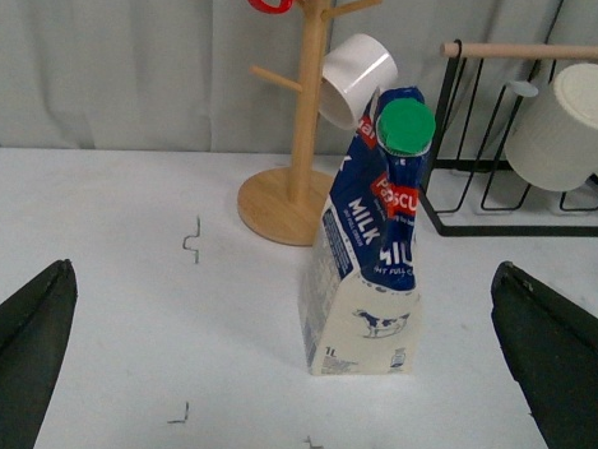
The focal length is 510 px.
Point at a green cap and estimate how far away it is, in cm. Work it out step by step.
Position in the image: (404, 121)
Edges: (378, 126), (434, 126)
Apparent span = 434 - 378 = 56 px
Physical span: about 3.0 cm
Distance from the camera = focal length * physical span / apparent span = 510 * 3.0 / 56 = 27.3 cm
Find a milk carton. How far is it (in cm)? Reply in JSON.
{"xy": [360, 297], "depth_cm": 31.5}
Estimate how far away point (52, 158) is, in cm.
62.4
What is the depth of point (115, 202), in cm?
55.3
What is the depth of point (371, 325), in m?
0.328
